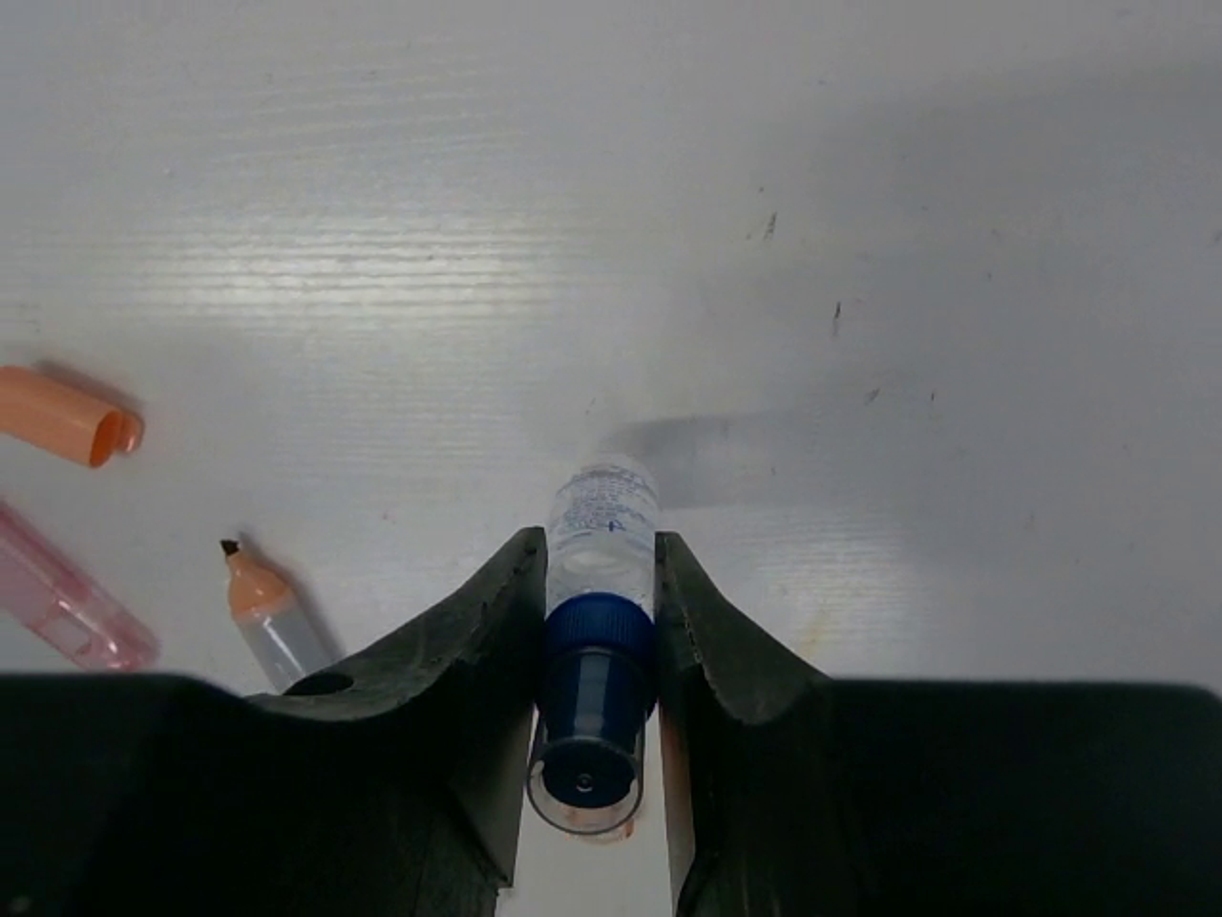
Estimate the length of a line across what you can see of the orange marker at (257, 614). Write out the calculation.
Actual span ~ 2.3 cm
Endpoints: (238, 626), (292, 593)
Span in pixels = sqrt((292 - 238)**2 + (626 - 593)**2) = 63 px
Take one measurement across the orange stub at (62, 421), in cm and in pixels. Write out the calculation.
Actual span ~ 2.3 cm
Endpoints: (50, 452), (76, 390)
Span in pixels = sqrt((76 - 50)**2 + (452 - 390)**2) = 67 px
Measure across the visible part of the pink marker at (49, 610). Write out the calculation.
Actual span ~ 2.8 cm
Endpoints: (32, 631), (82, 574)
Span in pixels = sqrt((82 - 32)**2 + (631 - 574)**2) = 76 px
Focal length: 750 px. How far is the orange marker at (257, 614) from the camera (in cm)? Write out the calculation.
Depth = focal length * actual span / span in pixels = 750 * 2.3 / 63 = 27.4 cm
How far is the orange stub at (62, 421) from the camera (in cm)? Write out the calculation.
Depth = focal length * actual span / span in pixels = 750 * 2.3 / 67 = 25.7 cm
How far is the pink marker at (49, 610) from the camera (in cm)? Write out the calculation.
Depth = focal length * actual span / span in pixels = 750 * 2.8 / 76 = 27.6 cm
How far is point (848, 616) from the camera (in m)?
0.276
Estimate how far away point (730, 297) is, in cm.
24.6
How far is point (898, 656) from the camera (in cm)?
27.9
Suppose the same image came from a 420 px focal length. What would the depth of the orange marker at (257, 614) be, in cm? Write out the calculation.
Depth = focal length * actual span / span in pixels = 420 * 2.3 / 63 = 15.3 cm
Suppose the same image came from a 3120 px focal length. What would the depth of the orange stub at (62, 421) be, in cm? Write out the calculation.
Depth = focal length * actual span / span in pixels = 3120 * 2.3 / 67 = 107.1 cm
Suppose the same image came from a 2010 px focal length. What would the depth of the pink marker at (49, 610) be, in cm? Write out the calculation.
Depth = focal length * actual span / span in pixels = 2010 * 2.8 / 76 = 74.1 cm
